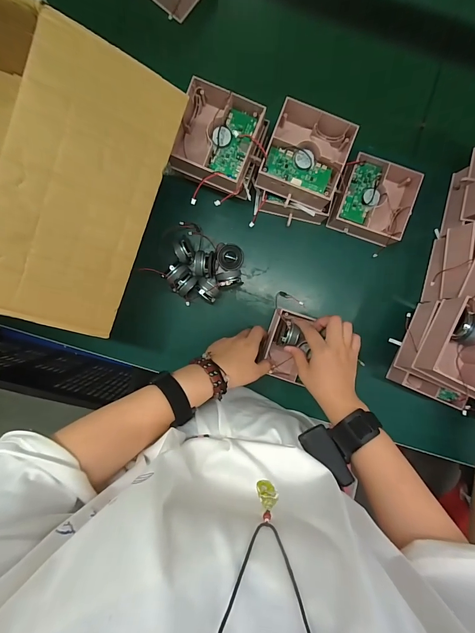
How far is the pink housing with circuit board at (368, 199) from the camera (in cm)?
48.4
